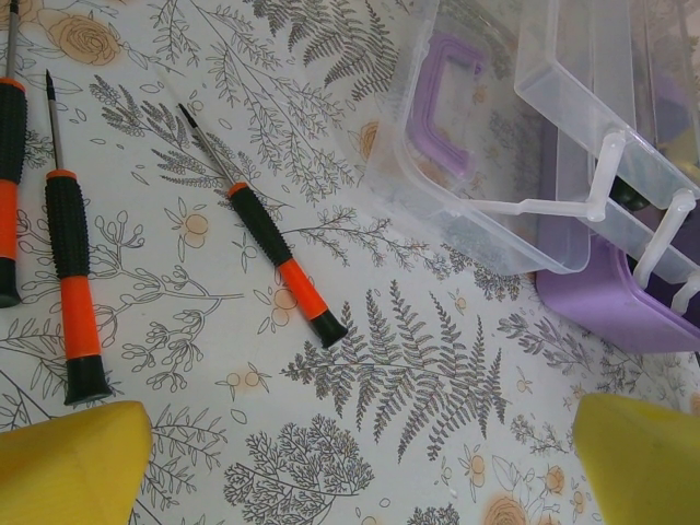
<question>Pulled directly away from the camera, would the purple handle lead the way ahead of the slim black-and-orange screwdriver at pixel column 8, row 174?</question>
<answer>yes</answer>
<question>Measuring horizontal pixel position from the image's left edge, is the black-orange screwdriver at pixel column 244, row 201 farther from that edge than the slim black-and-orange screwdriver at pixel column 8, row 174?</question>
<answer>yes</answer>
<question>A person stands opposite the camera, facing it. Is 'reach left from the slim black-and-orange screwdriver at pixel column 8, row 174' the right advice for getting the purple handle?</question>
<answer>yes</answer>
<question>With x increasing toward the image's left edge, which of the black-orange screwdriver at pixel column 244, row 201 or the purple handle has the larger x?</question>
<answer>the black-orange screwdriver</answer>
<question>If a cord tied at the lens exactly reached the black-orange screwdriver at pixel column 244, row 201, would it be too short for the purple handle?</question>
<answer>yes</answer>
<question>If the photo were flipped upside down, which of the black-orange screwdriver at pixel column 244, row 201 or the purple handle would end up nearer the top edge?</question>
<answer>the black-orange screwdriver</answer>
